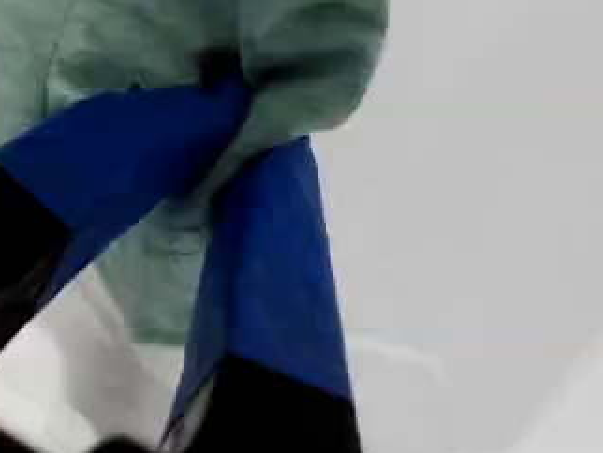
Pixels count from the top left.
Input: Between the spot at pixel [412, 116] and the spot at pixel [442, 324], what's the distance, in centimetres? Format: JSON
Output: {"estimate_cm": 5.8}
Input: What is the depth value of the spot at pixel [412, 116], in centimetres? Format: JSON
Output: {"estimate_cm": 18.4}
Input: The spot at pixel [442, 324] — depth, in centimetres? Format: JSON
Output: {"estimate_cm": 21.9}
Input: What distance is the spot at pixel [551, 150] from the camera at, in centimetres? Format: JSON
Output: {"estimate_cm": 18.4}
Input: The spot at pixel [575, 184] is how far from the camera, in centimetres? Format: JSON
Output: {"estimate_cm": 18.8}
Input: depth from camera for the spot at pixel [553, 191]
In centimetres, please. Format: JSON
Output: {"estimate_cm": 19.0}
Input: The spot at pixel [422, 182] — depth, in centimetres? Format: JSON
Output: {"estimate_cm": 19.3}
